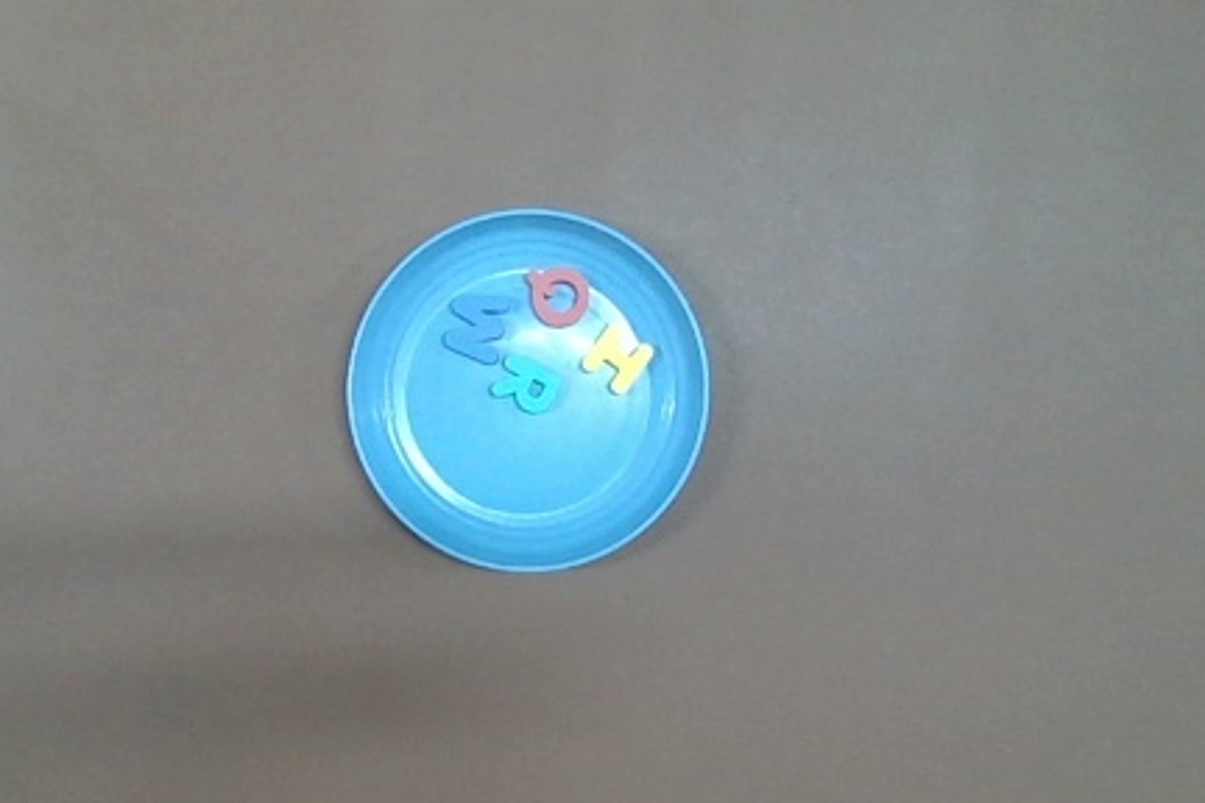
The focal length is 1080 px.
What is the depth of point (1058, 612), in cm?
60.5
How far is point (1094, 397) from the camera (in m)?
0.591
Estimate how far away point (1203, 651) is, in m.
0.602
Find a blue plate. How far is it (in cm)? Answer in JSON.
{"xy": [523, 478], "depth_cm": 61.4}
